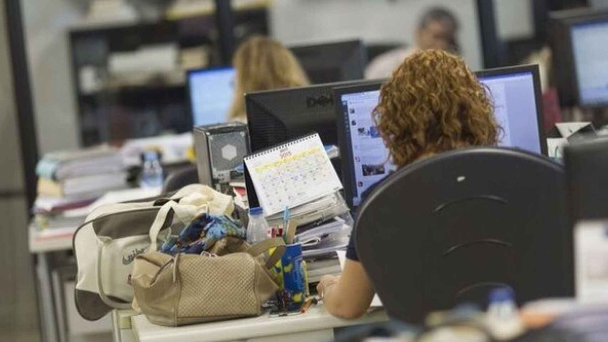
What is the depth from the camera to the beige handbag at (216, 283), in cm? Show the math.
Opposite edges: (132, 300), (278, 285)
Physical span across the view: about 34.8 cm
Span in pixels = sqrt((278 - 132)^2 + (300 - 285)^2) = 147 px
Focal length: about 1890 px
Depth = focal length * physical span / span in pixels = 1890 * 34.8 / 147 = 447.4 cm
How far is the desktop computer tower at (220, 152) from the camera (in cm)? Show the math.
Opposite edges: (220, 123), (220, 190)
Physical span across the view: about 19.5 cm
Span in pixels = 190 - 123 = 67 px
Depth = focal length * physical span / span in pixels = 1890 * 19.5 / 67 = 550.1 cm
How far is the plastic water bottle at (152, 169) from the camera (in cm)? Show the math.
Opposite edges: (152, 150), (151, 188)
Physical span across the view: about 17.0 cm
Span in pixels = sqrt((152 - 151)^2 + (188 - 150)^2) = 38 px
Depth = focal length * physical span / span in pixels = 1890 * 17.0 / 38 = 845.5 cm
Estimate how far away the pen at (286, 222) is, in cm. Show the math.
Opposite edges: (286, 206), (286, 243)
Physical span across the view: about 9.6 cm
Span in pixels = 243 - 206 = 37 px
Depth = focal length * physical span / span in pixels = 1890 * 9.6 / 37 = 490.4 cm
